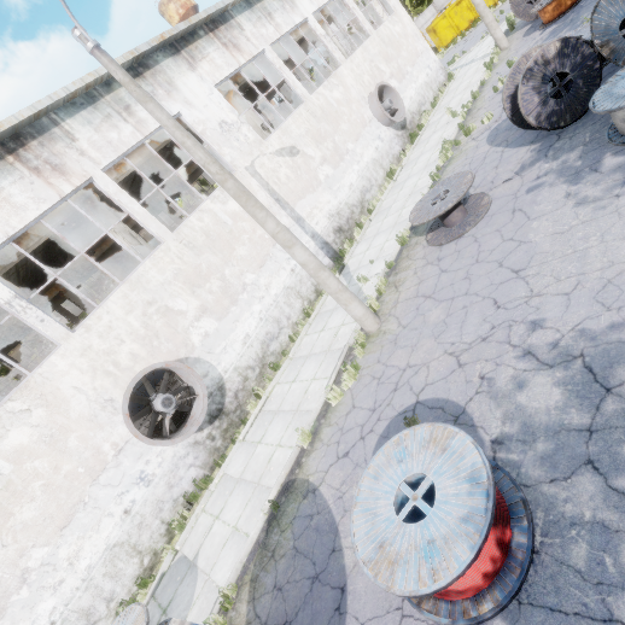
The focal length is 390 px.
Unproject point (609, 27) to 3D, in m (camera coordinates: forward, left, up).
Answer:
(9.07, -7.22, 6.93)

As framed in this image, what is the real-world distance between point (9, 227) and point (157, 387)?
44.4ft

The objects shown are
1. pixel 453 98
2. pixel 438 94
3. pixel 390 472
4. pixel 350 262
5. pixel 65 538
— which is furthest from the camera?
pixel 438 94

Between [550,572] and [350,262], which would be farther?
[350,262]

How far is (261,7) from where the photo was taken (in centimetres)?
1646

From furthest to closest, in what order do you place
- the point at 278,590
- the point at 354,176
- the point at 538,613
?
the point at 354,176
the point at 278,590
the point at 538,613

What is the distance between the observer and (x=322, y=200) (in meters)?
16.3

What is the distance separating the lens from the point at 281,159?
1541cm

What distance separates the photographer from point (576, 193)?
794 centimetres

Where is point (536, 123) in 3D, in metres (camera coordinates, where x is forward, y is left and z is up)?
(9.86, -5.86, 4.94)

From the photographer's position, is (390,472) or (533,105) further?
(533,105)

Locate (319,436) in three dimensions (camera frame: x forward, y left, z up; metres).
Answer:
(8.83, -0.16, -2.79)

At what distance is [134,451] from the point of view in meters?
10.4

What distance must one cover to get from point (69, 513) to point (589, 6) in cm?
2481

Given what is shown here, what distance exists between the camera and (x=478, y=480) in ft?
14.4

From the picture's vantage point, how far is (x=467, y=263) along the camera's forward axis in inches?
360

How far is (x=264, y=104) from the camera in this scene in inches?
1312

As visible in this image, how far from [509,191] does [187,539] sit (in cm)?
1220

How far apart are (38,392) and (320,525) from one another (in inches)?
293

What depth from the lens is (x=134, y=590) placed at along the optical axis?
983 cm

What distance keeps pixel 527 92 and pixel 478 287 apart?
5560mm

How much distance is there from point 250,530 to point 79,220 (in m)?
14.9

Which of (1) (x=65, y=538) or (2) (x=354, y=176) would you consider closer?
(1) (x=65, y=538)
